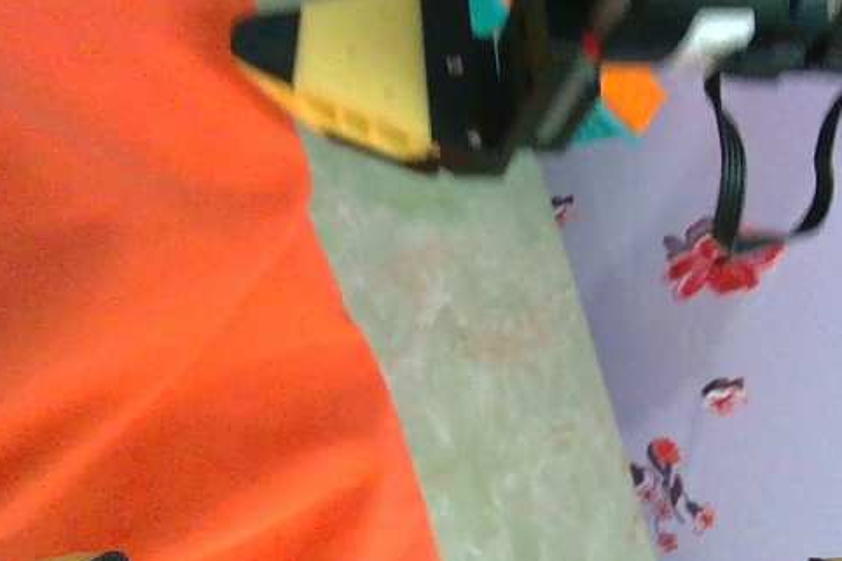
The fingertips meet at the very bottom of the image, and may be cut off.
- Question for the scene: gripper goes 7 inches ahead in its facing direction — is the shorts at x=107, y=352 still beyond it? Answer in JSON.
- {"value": false}
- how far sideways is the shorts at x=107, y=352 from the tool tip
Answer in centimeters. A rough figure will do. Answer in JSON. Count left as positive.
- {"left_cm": 9}
